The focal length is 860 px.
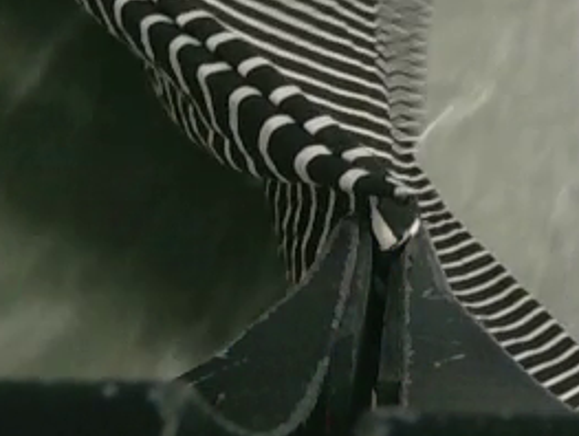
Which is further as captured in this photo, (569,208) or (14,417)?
(569,208)

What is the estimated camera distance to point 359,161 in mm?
156

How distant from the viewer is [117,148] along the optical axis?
0.365 metres

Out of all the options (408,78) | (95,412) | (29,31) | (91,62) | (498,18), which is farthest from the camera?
(498,18)

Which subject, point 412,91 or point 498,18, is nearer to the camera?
point 412,91

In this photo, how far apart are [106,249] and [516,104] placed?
46.5cm

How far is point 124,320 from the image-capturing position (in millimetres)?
364

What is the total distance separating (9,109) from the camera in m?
0.327

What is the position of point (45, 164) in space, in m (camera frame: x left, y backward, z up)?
(0.090, -0.338, 0.021)

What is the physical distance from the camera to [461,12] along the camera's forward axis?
2.115ft

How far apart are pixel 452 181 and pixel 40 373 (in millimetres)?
356

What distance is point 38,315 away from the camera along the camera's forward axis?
0.332 meters

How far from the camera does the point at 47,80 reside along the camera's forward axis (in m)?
0.339

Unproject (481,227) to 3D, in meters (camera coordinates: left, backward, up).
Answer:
(-0.145, -0.643, -0.008)

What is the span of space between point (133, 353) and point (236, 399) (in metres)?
0.297

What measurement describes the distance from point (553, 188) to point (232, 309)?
0.459m

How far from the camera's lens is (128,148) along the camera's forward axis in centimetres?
37.0

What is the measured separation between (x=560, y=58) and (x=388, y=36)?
364 mm

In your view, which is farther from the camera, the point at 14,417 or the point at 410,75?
the point at 410,75

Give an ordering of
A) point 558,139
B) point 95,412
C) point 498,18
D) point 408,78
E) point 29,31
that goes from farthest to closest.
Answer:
point 558,139 > point 498,18 > point 408,78 > point 29,31 > point 95,412

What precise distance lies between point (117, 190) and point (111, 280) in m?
0.036

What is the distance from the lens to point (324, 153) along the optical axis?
163 mm

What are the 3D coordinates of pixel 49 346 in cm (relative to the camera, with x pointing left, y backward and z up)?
(8.5, -33.5, -4.6)
